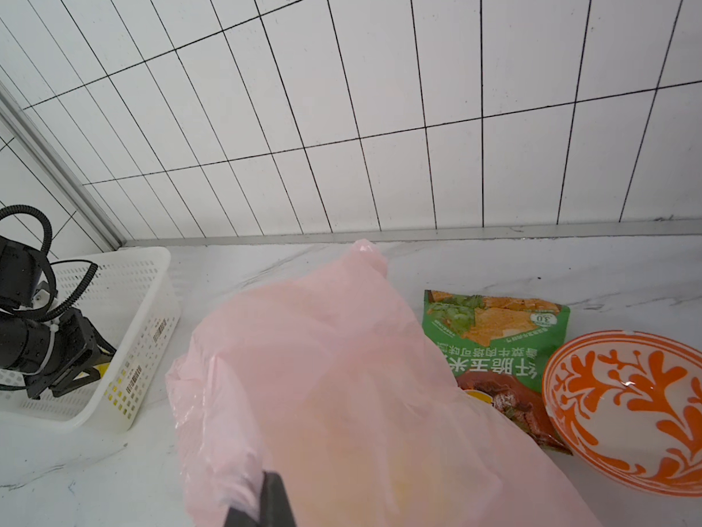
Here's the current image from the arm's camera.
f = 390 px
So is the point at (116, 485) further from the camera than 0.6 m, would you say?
no
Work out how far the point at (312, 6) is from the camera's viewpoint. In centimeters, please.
42.0 cm
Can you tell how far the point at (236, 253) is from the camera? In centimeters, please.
64.7 cm
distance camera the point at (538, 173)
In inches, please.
19.9 in
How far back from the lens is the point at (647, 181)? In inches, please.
19.2 in
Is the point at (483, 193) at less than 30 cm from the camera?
no
